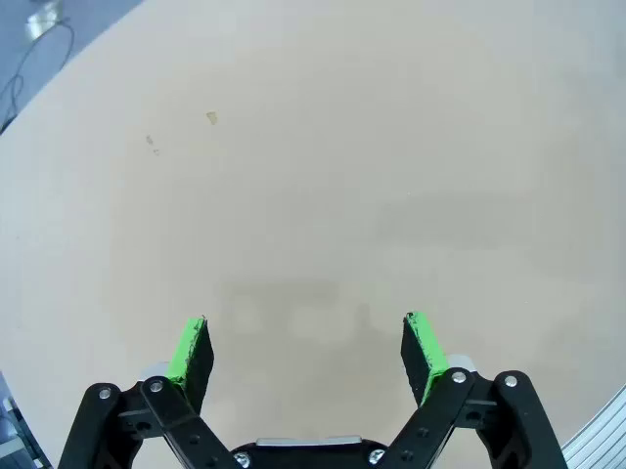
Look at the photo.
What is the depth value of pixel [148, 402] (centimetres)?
8.5 centimetres from the camera.
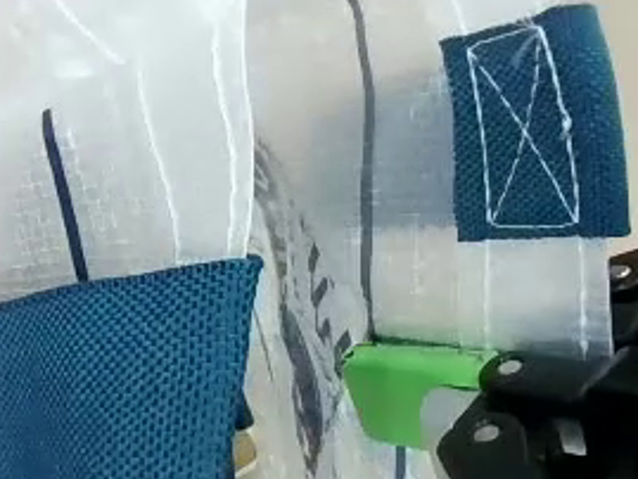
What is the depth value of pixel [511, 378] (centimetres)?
15.0 centimetres from the camera.
